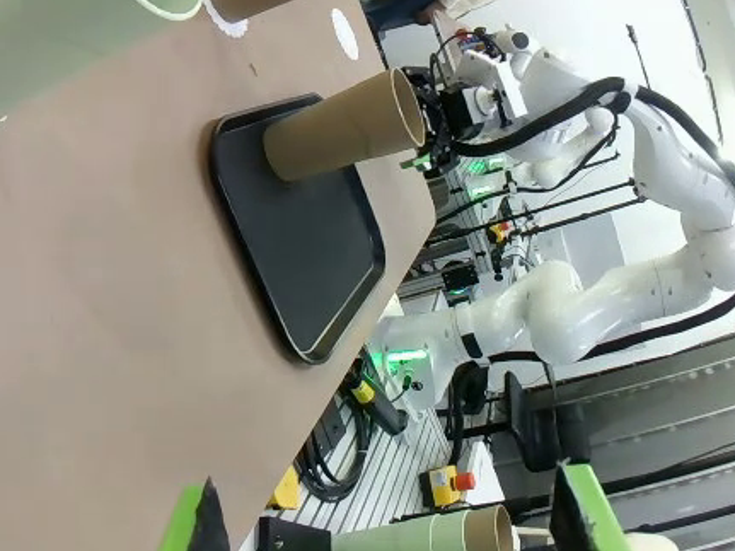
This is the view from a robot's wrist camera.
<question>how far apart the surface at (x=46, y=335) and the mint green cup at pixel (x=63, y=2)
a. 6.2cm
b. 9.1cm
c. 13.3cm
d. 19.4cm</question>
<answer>d</answer>
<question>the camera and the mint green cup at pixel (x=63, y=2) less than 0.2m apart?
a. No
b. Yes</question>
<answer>a</answer>
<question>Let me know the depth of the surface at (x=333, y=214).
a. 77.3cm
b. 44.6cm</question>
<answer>a</answer>
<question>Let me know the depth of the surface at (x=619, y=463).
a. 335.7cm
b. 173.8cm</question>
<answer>a</answer>
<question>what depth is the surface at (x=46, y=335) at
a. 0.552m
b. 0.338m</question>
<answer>b</answer>
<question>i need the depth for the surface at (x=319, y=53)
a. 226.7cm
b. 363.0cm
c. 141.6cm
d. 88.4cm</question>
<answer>d</answer>
